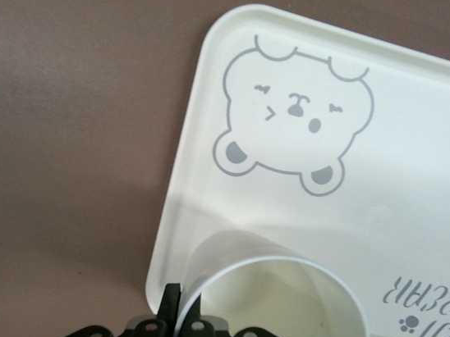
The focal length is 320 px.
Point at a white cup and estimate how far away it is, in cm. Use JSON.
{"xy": [253, 284], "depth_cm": 20.2}
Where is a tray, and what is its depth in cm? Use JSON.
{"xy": [320, 143], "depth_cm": 21.7}
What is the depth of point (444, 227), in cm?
23.4
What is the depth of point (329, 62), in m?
0.21
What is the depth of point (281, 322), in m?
0.18
